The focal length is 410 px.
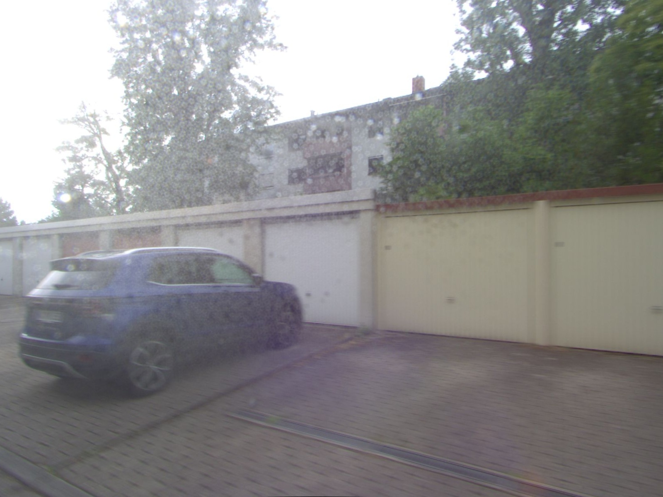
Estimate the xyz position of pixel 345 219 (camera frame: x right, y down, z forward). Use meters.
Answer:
(0.28, -0.57, 8.40)

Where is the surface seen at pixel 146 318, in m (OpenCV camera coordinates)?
(-1.97, 0.72, 4.23)

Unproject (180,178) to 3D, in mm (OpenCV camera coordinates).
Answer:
(-10440, -4622, 27689)

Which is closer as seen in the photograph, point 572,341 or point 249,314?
point 249,314

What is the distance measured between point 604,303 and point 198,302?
5895mm

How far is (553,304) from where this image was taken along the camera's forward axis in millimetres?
6614

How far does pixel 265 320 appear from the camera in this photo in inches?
236

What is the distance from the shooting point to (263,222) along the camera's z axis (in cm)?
938

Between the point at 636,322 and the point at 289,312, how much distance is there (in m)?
5.13

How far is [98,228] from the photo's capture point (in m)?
12.5

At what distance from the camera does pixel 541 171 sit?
42.0ft

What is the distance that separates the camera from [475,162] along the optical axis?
13.0m

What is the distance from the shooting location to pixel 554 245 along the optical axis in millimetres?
6606

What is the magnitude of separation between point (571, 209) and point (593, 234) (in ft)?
1.53

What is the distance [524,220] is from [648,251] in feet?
5.46

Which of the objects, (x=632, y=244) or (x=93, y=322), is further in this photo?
(x=632, y=244)

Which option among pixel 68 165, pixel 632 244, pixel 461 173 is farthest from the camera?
pixel 68 165

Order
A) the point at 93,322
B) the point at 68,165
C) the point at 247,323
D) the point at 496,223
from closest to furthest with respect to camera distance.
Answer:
1. the point at 93,322
2. the point at 247,323
3. the point at 496,223
4. the point at 68,165

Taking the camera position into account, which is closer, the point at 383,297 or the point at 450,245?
the point at 450,245

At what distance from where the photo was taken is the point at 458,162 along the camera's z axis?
509 inches

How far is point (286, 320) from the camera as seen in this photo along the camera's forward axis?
6397 millimetres

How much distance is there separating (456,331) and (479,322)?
16.9 inches

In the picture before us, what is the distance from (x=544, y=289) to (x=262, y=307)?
4.45 m
